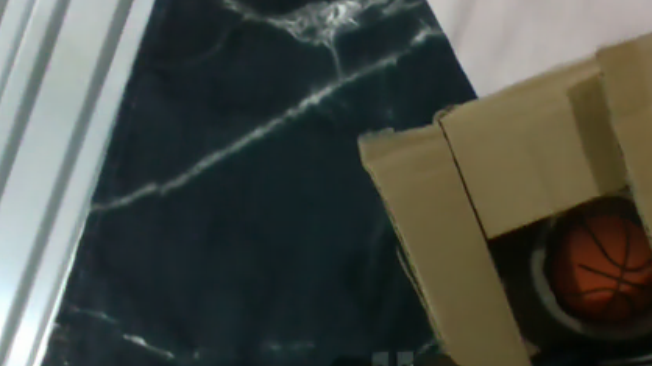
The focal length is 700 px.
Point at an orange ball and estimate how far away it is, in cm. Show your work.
Location: (607, 281)
Endpoints: (582, 217), (621, 322)
Size in pixels = √((621 − 582)² + (322 − 217)²) = 112 px
Real size ≈ 6.0 cm
Depth = focal length × real size / size in pixels = 700 × 6.0 / 112 = 37.5 cm
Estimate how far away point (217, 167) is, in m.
0.453
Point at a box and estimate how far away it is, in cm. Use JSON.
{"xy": [596, 130], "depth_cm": 29.6}
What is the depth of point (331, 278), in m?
0.447
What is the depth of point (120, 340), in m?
0.456
